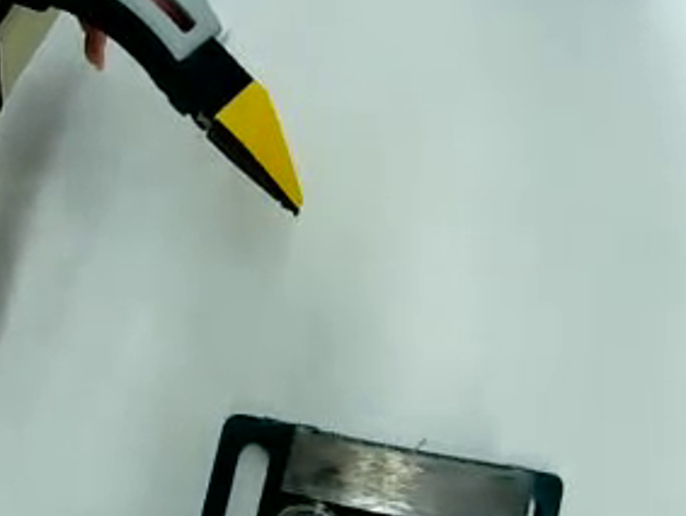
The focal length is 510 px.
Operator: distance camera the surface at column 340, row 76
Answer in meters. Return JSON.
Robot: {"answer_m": 0.257}
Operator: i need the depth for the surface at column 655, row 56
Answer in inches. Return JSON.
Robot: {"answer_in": 11.1}
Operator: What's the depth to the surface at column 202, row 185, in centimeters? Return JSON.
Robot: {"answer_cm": 23.0}
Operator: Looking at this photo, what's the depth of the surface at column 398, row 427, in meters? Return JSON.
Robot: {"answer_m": 0.193}
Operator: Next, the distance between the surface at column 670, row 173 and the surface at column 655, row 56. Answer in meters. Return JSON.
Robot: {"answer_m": 0.098}
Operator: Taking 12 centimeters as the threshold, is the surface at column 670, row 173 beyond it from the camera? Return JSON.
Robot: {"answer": true}
